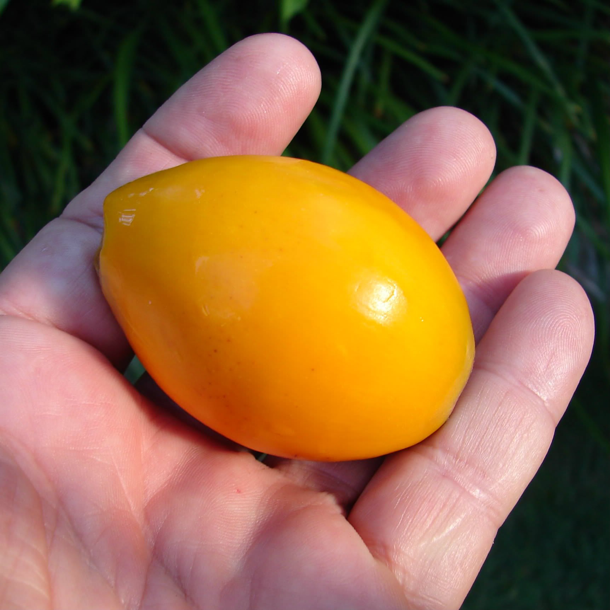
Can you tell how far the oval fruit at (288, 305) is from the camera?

Approximately 143 millimetres.

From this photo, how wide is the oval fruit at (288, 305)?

Approximately 47 millimetres.

